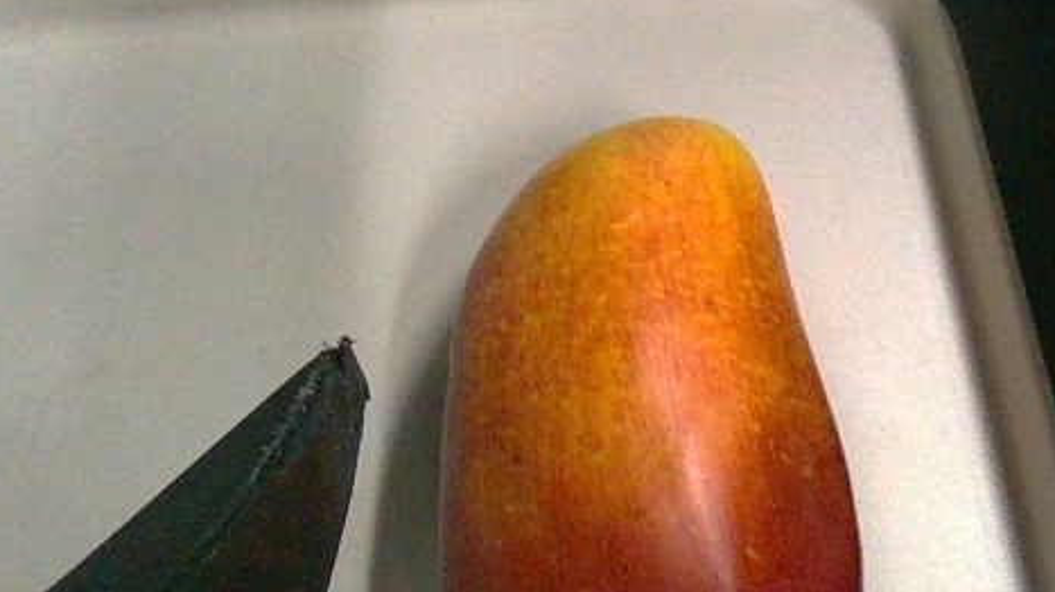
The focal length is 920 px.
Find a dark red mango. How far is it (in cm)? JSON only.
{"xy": [651, 432], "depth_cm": 11.2}
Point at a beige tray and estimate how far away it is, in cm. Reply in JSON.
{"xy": [132, 206], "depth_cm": 19.5}
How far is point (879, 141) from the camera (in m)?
0.196
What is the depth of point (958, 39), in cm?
21.4
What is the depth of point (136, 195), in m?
0.196
